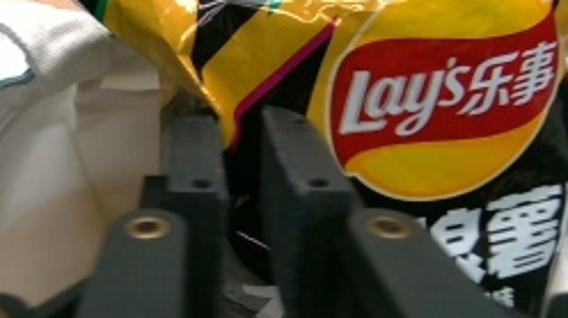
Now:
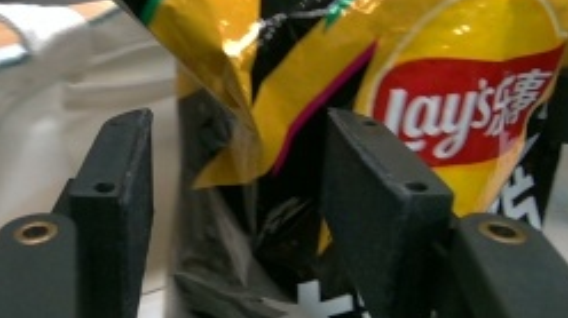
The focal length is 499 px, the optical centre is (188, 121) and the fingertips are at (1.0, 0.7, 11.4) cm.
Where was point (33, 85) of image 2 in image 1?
[38, 96]
